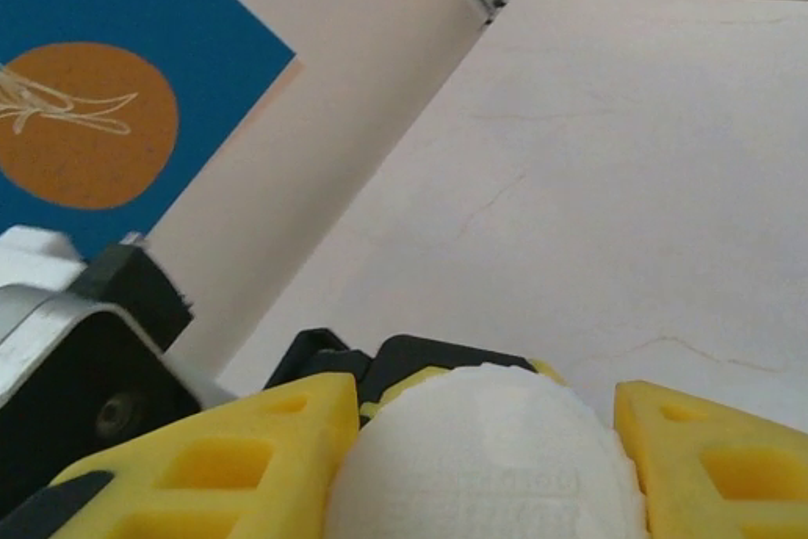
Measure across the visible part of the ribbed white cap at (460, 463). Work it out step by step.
Actual span ≈ 3.5 cm
Opposite edges: (343, 463), (631, 463)
Span in pixels = 631 - 343 = 288 px
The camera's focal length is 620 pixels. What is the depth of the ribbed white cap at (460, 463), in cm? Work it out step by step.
Distance from the camera = focal length * actual span / span in pixels = 620 * 3.5 / 288 = 7.5 cm
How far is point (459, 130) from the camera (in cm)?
65.2
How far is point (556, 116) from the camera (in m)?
0.578
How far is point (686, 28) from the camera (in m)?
0.545
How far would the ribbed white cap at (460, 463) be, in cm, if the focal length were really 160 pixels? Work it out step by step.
Distance from the camera = focal length * actual span / span in pixels = 160 * 3.5 / 288 = 1.9 cm
